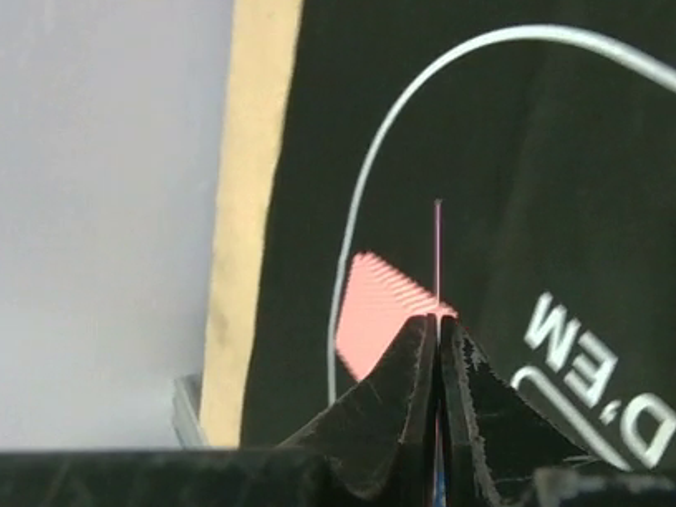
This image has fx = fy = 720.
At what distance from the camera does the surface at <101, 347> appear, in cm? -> 75.3 cm
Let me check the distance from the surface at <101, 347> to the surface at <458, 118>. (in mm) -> 547 mm
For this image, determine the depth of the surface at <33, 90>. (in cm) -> 58.9 cm
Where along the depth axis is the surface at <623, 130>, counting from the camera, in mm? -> 224 mm
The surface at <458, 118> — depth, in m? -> 0.308 m
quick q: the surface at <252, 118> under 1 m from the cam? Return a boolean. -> true
